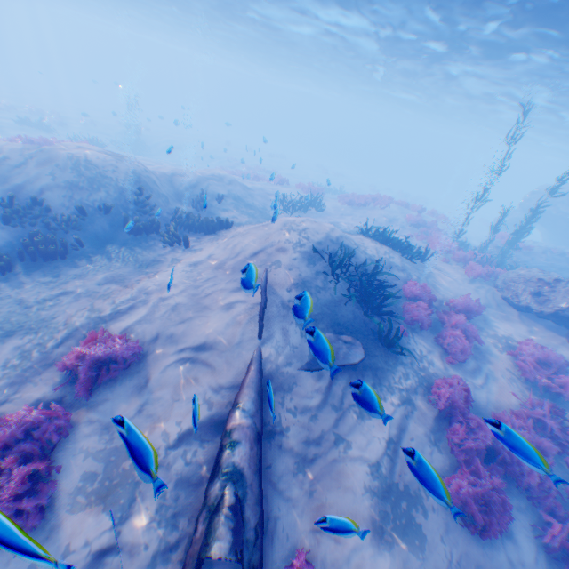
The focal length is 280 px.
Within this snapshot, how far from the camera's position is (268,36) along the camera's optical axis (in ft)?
94.6

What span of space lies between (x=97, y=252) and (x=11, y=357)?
14.6 feet

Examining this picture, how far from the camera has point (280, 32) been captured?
26.3 metres

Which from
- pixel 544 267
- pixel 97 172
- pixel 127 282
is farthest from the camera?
pixel 544 267

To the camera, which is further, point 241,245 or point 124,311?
point 241,245

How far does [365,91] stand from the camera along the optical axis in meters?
44.1

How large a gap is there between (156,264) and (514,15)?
745 inches

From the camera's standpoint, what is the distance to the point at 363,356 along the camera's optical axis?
718 centimetres

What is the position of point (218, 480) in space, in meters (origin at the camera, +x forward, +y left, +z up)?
(4.70, 1.09, -3.24)

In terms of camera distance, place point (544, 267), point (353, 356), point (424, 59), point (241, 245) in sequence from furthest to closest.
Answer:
point (424, 59) > point (544, 267) > point (241, 245) > point (353, 356)

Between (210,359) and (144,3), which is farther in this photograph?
(144,3)

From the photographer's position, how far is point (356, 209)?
898 inches

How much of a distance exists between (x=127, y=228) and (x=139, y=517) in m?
7.31

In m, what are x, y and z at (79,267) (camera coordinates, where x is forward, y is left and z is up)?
(9.00, 6.48, 0.55)

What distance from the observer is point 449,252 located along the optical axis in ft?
54.9

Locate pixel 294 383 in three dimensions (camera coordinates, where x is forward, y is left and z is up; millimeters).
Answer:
(6516, -234, -2270)

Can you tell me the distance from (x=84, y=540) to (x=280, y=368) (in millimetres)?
4213

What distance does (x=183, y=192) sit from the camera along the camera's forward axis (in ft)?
48.0

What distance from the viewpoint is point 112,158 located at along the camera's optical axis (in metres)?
11.7

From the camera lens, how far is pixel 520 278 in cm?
1305

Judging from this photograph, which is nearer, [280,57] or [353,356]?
[353,356]

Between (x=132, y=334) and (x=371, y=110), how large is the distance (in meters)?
80.2

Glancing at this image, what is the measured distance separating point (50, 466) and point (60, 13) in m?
93.0
